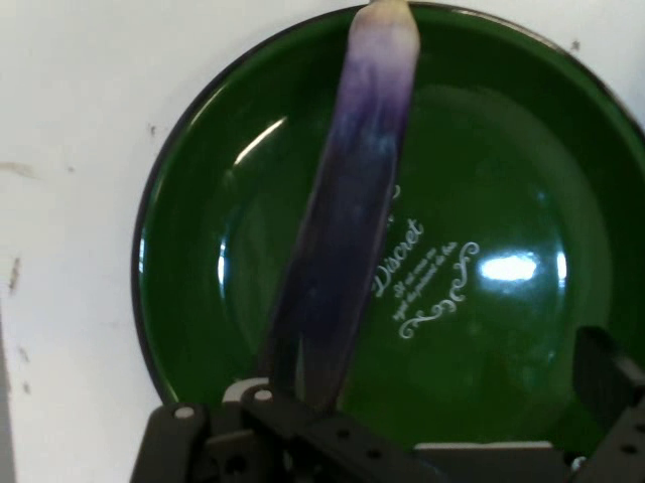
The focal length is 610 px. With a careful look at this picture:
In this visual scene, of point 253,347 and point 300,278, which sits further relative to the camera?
point 253,347

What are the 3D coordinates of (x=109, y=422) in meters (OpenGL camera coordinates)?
(-0.100, -0.085, -0.288)

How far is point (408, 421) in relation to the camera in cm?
26.7

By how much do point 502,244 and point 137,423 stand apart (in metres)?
0.186

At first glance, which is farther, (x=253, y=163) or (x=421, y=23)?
(x=253, y=163)

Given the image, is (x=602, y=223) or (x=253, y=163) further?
(x=253, y=163)

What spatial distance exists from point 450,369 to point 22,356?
8.01 inches

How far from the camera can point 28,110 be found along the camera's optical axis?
0.312 meters

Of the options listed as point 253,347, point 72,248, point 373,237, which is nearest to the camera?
point 373,237

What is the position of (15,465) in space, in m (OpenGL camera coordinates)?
(-0.146, -0.107, -0.292)

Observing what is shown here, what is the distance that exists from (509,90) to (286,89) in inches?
3.83

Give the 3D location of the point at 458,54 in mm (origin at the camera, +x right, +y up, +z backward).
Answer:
(58, 80, -262)

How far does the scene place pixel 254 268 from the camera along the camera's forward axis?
0.282m

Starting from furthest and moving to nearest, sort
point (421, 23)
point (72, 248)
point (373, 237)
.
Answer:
point (72, 248) → point (421, 23) → point (373, 237)

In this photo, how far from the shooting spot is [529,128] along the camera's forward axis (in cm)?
26.6

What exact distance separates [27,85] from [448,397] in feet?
0.846

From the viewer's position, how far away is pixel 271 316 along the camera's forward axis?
237 millimetres

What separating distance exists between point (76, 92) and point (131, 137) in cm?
3.9

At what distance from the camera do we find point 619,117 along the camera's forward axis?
23.8 centimetres

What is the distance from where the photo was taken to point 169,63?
0.304 metres

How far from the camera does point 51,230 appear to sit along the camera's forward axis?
30.3 cm

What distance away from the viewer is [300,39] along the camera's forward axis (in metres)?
0.263

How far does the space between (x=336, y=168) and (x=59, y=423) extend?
18.3cm
